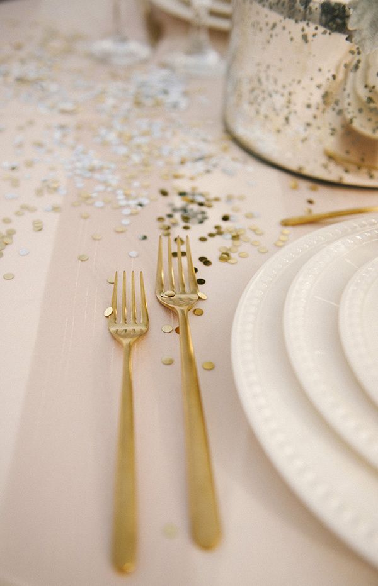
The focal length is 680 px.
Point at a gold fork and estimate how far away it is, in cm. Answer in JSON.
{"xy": [191, 397], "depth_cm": 34.9}
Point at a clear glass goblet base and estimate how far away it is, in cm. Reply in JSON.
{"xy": [120, 50], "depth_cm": 76.0}
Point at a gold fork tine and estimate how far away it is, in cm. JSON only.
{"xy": [191, 269], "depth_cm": 43.2}
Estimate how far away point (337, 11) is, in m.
0.43
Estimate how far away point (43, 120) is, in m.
0.61
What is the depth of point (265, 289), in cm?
38.7
